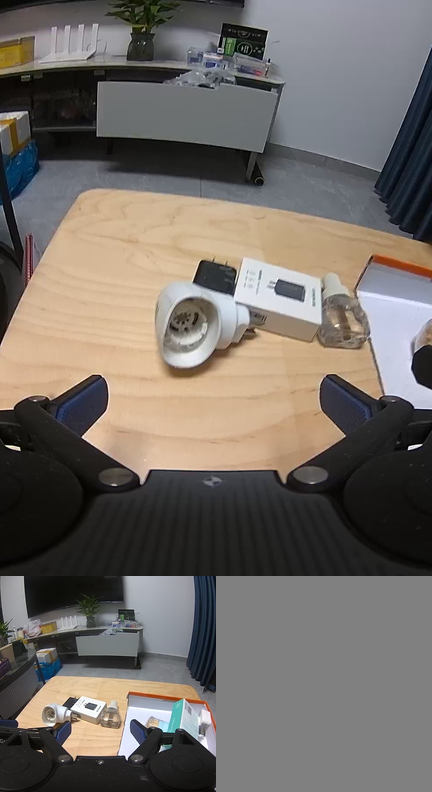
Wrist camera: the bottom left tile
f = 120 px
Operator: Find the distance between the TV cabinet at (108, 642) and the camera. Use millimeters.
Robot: 1099 millimeters.
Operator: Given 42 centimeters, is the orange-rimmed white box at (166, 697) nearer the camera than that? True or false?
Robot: True.
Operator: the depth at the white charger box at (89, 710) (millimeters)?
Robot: 286 millimeters.
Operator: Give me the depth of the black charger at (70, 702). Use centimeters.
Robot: 31.9 centimeters.
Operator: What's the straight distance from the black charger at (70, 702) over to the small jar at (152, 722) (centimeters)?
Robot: 21.3 centimeters.
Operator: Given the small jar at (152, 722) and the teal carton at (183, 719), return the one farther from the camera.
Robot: The small jar.
